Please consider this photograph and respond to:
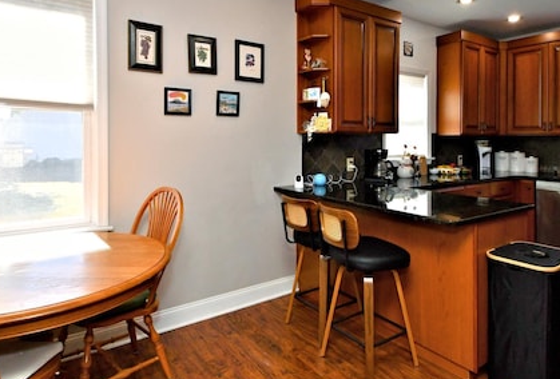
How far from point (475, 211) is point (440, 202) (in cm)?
32

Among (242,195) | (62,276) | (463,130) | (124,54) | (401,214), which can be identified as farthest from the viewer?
(463,130)

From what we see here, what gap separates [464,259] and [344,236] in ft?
2.12

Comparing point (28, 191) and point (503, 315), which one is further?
point (28, 191)

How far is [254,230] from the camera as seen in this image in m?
3.20

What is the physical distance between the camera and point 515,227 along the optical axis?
7.38 feet

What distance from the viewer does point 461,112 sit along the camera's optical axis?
4085 millimetres

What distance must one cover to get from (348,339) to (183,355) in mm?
1032

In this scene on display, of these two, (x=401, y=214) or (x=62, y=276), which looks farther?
(x=401, y=214)

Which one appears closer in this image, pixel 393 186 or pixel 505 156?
pixel 393 186

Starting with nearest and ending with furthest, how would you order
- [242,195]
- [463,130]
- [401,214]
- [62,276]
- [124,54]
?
1. [62,276]
2. [401,214]
3. [124,54]
4. [242,195]
5. [463,130]

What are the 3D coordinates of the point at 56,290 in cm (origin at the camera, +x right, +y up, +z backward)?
(-82, -36, -153)

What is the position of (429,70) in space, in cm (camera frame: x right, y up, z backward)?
(173, 138, -424)

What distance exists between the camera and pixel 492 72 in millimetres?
4327

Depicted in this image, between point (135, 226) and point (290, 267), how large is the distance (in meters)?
1.40

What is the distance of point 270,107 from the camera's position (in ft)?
10.4

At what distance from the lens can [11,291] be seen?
1.53 metres

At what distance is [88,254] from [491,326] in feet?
6.74

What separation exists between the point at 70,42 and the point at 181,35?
0.69m

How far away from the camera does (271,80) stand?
124 inches

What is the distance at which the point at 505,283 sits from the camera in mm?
1910

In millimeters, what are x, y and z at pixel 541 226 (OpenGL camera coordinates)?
(2787, -383, -4006)

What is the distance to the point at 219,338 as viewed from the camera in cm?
270
